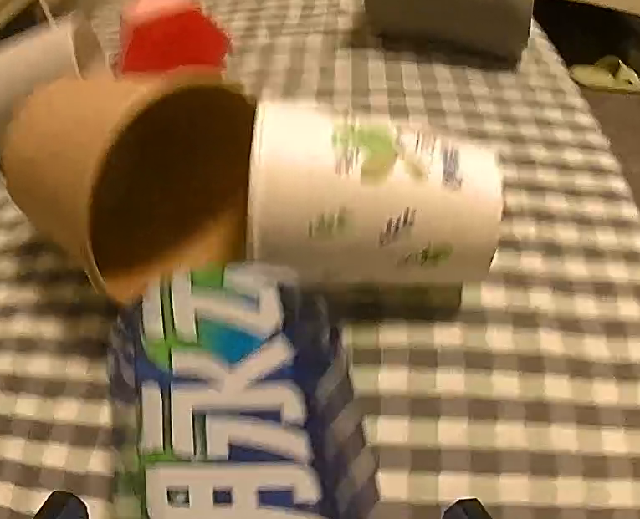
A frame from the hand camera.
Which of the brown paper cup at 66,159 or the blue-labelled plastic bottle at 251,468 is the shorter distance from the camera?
The blue-labelled plastic bottle.
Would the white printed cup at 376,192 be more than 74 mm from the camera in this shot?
Yes.
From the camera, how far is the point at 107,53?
Approximately 36.0 cm.
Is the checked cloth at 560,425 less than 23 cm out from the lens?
Yes.
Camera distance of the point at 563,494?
Approximately 14.2 cm.
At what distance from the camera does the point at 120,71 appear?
Approximately 27.1 cm.
